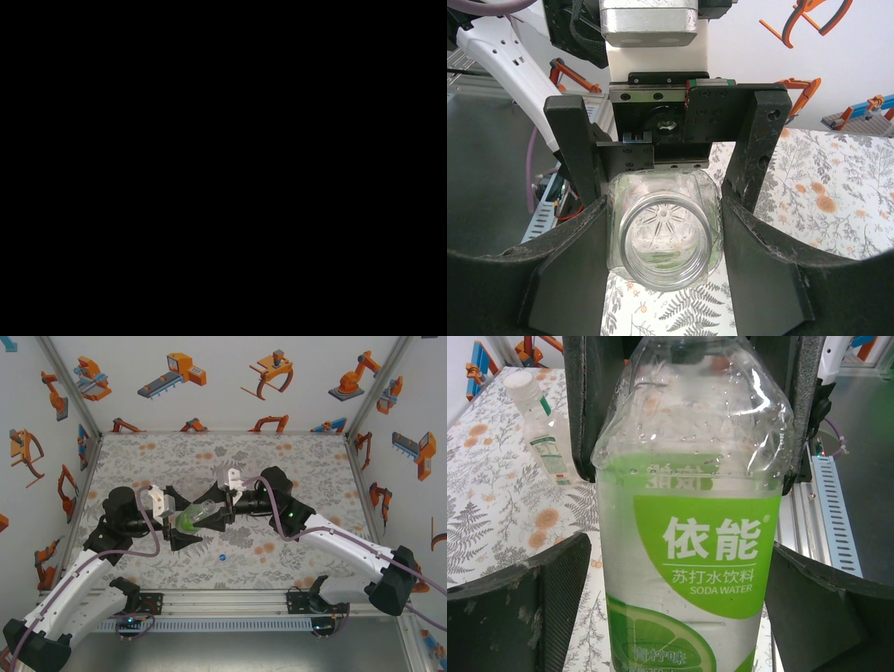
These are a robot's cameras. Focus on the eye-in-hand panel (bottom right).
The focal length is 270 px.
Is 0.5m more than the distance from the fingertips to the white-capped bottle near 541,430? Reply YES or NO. YES
